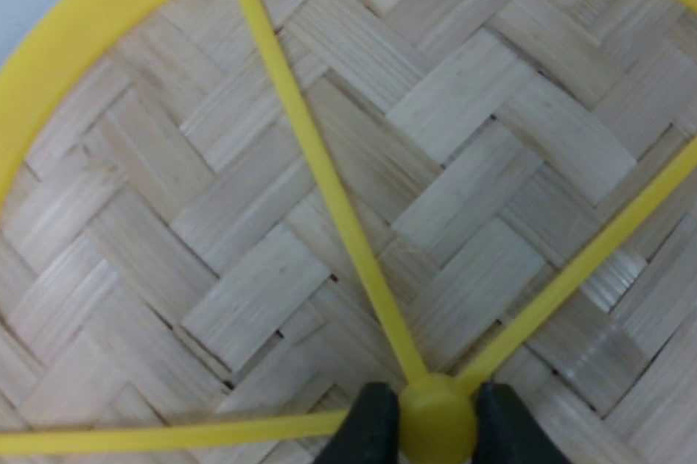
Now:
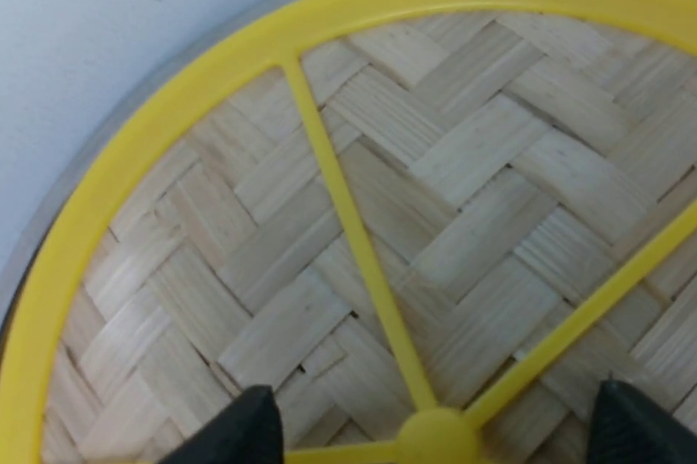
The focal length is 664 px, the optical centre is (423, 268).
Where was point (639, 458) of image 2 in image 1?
on the gripper
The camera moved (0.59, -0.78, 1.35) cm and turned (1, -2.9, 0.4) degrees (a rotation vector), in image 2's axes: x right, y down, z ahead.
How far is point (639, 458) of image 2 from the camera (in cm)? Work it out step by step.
Match in image 1: it moves with the camera, so can't triangulate
Depth by eye: about 9.7 cm
